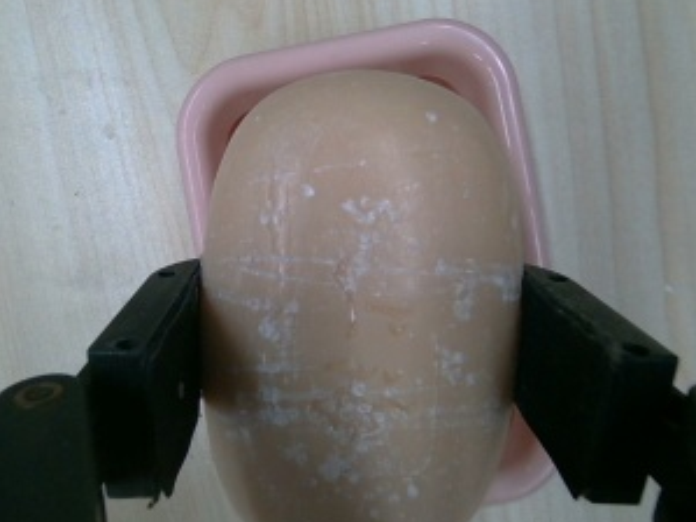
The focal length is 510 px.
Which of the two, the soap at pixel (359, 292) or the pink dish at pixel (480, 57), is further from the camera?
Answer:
The pink dish is farther.
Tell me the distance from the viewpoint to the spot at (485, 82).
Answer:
12.5 centimeters, roughly.
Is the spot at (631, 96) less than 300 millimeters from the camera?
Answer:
yes
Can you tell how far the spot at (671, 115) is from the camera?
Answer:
Depth: 15.9 centimeters.
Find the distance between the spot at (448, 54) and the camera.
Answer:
That's 12.4 centimeters.
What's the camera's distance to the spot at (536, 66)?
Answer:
About 15.5 centimeters.
